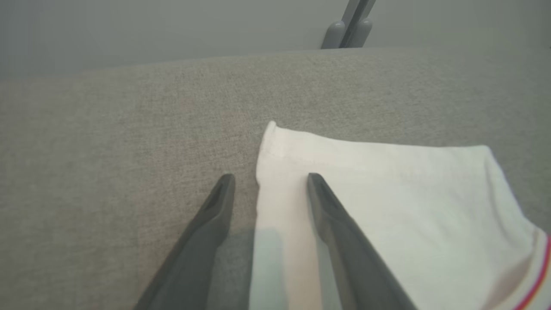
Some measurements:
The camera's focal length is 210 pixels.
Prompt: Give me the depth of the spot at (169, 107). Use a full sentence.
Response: Relative to the camera, the spot at (169, 107) sits at a depth of 11.8 cm.

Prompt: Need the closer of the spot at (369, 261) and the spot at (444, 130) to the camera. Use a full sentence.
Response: The spot at (369, 261) and the spot at (444, 130) differ in depth, and the closer of them is the spot at (369, 261).

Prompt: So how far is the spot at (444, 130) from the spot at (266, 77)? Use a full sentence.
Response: The Euclidean distance from the spot at (444, 130) to the spot at (266, 77) measures 12.2 cm.

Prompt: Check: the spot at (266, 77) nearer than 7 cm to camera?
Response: no

